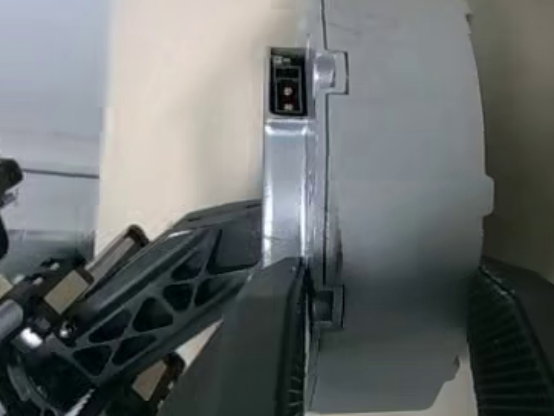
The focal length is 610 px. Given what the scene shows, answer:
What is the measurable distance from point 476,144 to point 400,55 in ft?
0.06

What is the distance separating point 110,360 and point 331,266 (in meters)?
0.10

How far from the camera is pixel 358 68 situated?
0.09 metres

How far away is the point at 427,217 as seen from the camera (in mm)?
87

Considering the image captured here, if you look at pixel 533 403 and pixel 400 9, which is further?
pixel 400 9

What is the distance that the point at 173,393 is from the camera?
70 millimetres

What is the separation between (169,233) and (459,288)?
3.94 inches

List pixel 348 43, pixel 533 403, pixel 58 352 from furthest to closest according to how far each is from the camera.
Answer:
pixel 58 352
pixel 348 43
pixel 533 403

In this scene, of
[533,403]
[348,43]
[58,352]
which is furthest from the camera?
[58,352]

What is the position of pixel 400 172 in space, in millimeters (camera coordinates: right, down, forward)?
(18, -5, 88)

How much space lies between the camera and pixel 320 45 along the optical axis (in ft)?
0.31

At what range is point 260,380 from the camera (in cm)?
6.6

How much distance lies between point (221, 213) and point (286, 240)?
0.225 feet

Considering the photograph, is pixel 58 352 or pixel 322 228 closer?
pixel 322 228

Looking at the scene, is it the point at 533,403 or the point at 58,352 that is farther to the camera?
the point at 58,352

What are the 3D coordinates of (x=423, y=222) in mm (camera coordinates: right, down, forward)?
(21, 2, 88)

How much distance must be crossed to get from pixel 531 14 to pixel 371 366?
0.07 meters

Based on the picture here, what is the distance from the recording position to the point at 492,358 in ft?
0.27

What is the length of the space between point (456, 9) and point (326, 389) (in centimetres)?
6.8

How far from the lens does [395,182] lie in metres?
0.09

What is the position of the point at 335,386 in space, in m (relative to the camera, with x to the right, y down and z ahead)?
(0.010, 0.031, 0.103)

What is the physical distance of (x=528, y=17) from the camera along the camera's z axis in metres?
0.11

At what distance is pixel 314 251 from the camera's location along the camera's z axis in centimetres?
8.9
